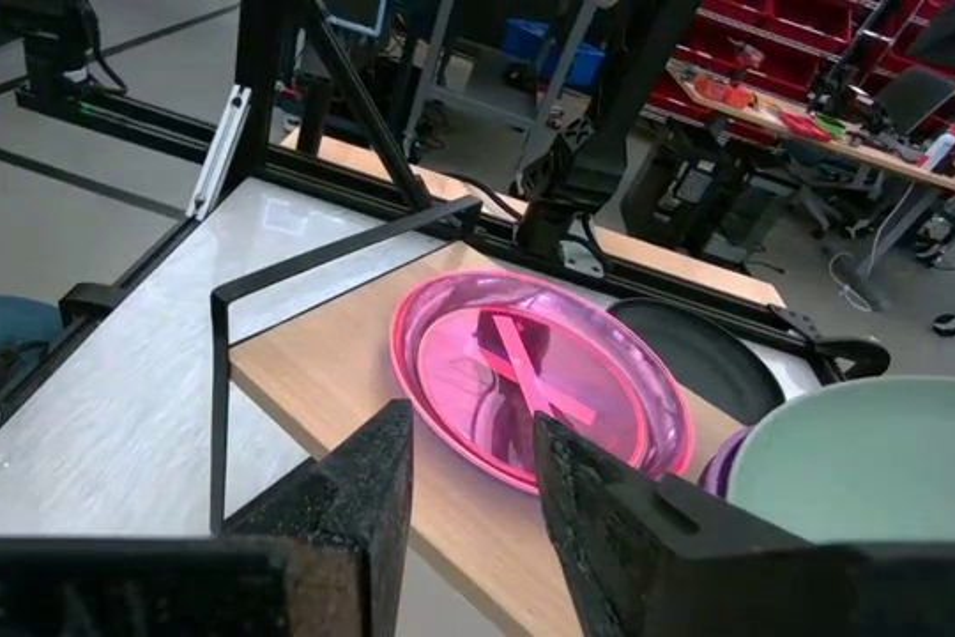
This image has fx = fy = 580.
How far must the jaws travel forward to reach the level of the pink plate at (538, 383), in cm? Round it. 16 centimetres.
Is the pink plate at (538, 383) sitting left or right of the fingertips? Right.
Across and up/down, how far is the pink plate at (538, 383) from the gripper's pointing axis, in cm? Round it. 5 centimetres to the right / 7 centimetres down.
